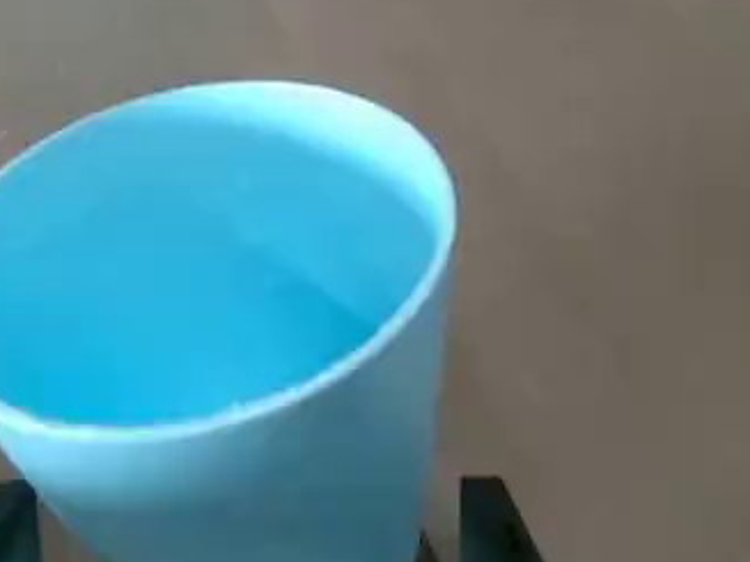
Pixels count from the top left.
Operator: How should the TCP move, along its own three axes, to reach the blue ceramic cup?
A: left by 1.4cm, then up by 3.0cm, then forward by 1.8cm
B: left by 1.4cm, then down by 3.0cm, then forward by 1.8cm
Robot: A: left by 1.4cm, then up by 3.0cm, then forward by 1.8cm
